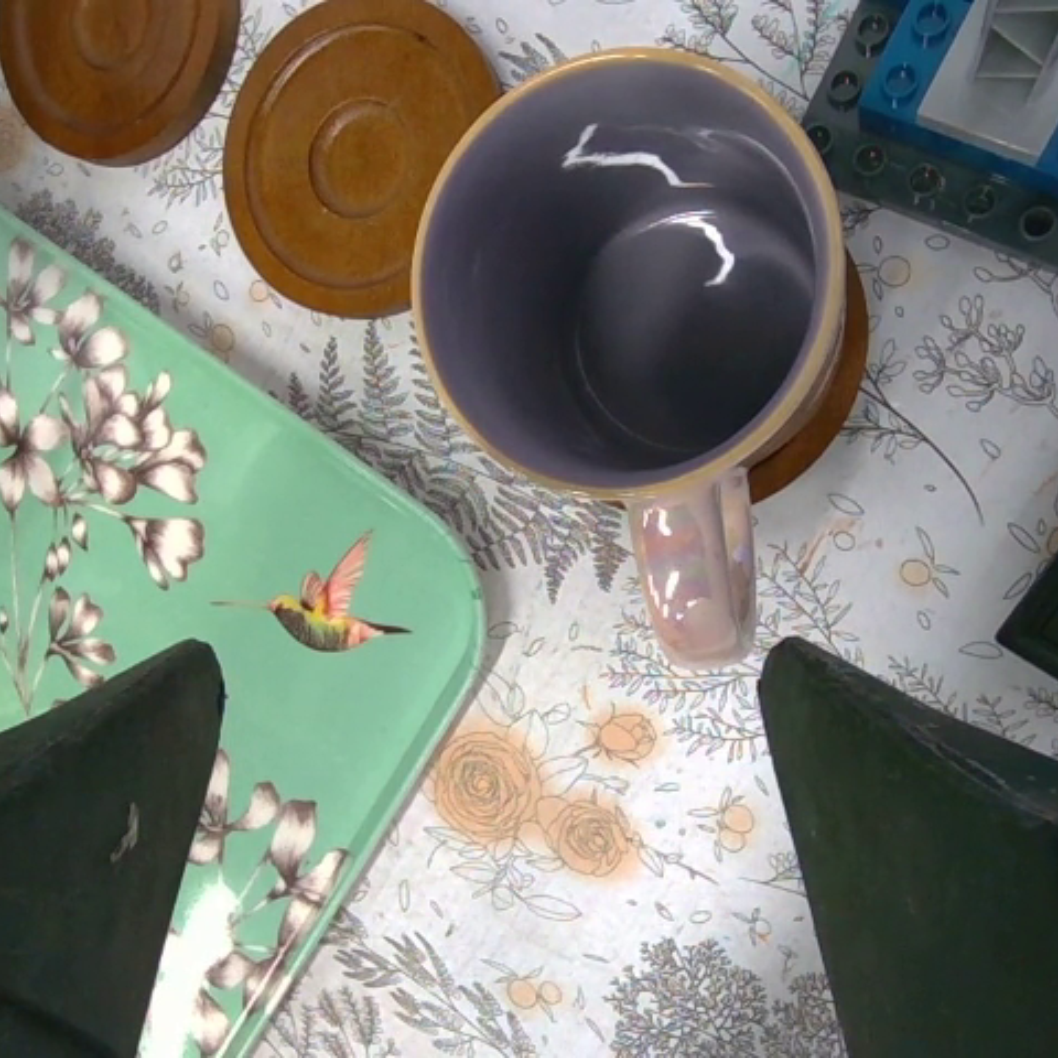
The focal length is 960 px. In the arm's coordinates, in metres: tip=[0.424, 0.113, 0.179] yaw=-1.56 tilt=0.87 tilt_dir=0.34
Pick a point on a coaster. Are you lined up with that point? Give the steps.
Coaster: pixel (113, 65)
Going straight down, the gripper lands at: (687, 562)
Offset right in the image ≈ -0.220 m
Offset up in the image ≈ 0.188 m
Image right, in the arm's axes = (cos(yaw), sin(yaw)) = (cos(-1.56), sin(-1.56)) = (0.011, -1.000)
Image up, in the arm's axes = (-sin(yaw), cos(yaw)) = (1.000, 0.011)
Move = offset right × image right + offset up × image up = -0.220 × (0.011, -1.000) + 0.188 × (1.000, 0.011) = (0.186, 0.222) m
Goal = tip + move = (0.424, 0.113) + (0.186, 0.222) = (0.610, 0.335) m
Length of the move = √(0.186² + 0.222²) = 0.290 m
Lined up (within 0.02 m)? 0.290 ≥ 0.02, so no
